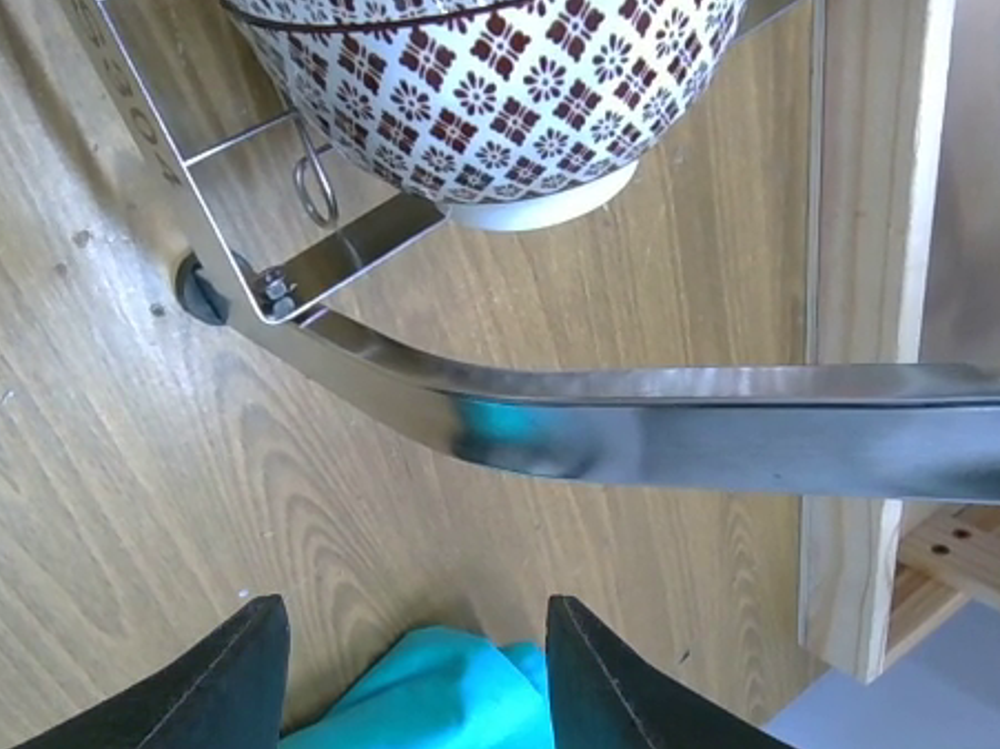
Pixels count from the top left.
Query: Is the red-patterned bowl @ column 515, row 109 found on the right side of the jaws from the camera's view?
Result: yes
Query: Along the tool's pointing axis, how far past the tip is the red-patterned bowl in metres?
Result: 0.071
